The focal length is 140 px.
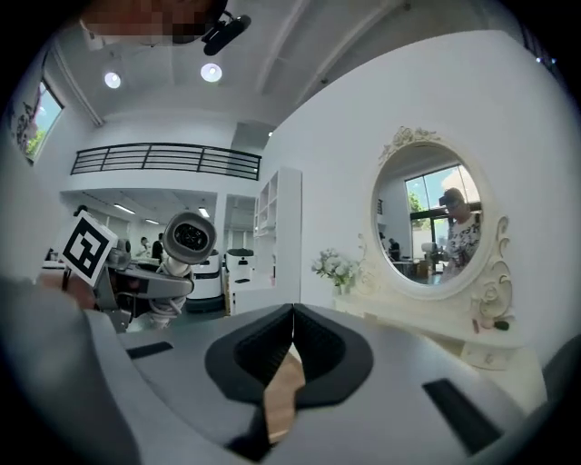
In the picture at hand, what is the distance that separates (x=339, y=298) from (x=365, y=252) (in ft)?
0.86

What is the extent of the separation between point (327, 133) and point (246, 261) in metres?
2.21

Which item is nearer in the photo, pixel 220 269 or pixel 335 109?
pixel 335 109

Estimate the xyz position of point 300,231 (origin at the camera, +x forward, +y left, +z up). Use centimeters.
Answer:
(128.6, -7.8, 3.6)

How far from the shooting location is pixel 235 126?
3360 millimetres

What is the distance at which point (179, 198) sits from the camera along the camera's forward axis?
2.97 metres

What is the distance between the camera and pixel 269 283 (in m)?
1.27

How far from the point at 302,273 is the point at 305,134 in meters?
1.45

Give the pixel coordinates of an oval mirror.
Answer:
(438, 222)

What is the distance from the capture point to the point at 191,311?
1799 mm

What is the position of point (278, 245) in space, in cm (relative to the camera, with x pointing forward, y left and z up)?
(118.6, 12.5, -9.4)

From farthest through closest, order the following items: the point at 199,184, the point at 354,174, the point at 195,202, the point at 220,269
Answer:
the point at 195,202 > the point at 199,184 > the point at 220,269 > the point at 354,174

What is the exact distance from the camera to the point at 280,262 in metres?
1.18

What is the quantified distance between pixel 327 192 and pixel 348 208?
24.8 cm

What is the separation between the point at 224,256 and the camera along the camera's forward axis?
268.6cm

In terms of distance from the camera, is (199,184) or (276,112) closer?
(199,184)

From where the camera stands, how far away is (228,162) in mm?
3107

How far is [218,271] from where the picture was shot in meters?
2.19
